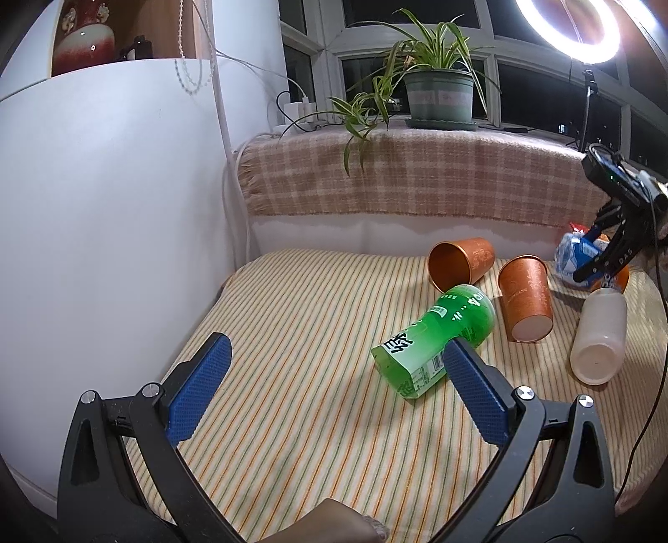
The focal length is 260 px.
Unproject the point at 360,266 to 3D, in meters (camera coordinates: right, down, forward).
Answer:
(0.039, 0.003, 0.392)

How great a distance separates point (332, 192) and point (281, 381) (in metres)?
0.29

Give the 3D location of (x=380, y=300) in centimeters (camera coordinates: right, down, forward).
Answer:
(5.8, 4.5, 32.3)

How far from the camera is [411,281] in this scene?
347mm

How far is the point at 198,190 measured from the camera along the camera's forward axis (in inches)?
14.05

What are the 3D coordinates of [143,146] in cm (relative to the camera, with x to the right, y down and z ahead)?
(-25.1, -15.6, 24.1)

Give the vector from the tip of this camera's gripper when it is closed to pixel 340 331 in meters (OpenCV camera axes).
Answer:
(0.006, 0.040, 0.156)

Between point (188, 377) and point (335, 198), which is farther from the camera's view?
point (335, 198)

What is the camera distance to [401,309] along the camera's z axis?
1.000 feet

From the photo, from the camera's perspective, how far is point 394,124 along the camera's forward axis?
0.43m

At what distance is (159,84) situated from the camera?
231mm

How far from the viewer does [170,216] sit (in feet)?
1.01

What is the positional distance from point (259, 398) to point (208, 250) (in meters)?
0.27

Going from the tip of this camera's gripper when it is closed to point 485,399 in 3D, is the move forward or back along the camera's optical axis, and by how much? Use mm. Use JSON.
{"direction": "back", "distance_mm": 64}

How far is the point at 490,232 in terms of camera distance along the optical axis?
36.3 centimetres

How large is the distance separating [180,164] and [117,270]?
0.18 m

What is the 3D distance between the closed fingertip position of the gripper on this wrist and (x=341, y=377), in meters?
0.13

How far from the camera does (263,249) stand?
0.50 metres

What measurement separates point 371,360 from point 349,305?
91 mm

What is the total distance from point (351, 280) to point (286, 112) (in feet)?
1.44

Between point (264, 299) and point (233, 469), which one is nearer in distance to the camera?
point (233, 469)

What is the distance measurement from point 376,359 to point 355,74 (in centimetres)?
110.9

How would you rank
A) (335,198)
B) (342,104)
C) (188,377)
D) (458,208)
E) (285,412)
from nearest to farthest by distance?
(188,377) < (285,412) < (342,104) < (458,208) < (335,198)

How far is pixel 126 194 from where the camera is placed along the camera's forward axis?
0.23 metres

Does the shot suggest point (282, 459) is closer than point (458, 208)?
Yes

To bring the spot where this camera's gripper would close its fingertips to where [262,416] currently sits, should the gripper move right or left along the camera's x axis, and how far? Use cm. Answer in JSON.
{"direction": "left", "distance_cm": 6.7}

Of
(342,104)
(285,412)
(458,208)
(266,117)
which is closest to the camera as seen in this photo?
(285,412)
